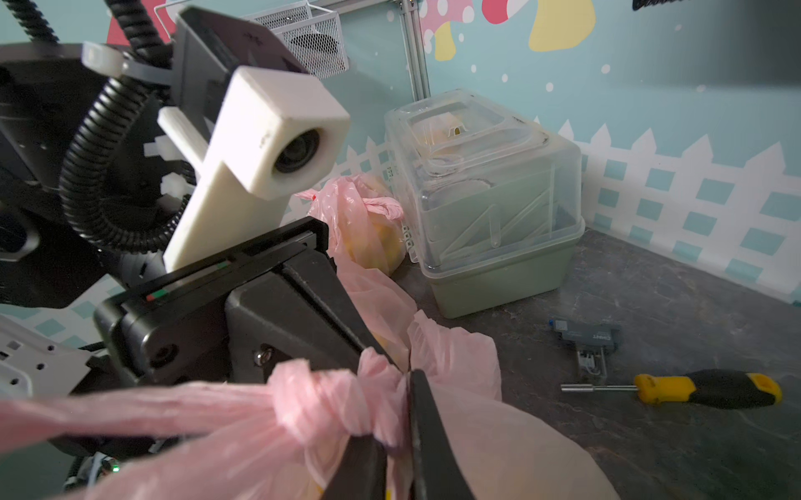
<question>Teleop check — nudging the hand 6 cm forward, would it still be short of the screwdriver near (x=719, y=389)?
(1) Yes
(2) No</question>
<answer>1</answer>
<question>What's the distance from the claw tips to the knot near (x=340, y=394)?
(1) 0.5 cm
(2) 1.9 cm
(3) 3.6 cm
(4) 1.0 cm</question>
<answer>3</answer>
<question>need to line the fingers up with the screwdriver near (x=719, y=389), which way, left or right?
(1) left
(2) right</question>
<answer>2</answer>
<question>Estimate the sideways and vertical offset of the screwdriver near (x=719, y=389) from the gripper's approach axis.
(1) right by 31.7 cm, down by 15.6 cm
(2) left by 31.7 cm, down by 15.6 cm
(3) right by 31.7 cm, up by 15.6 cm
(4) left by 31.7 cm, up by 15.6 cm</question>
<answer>1</answer>
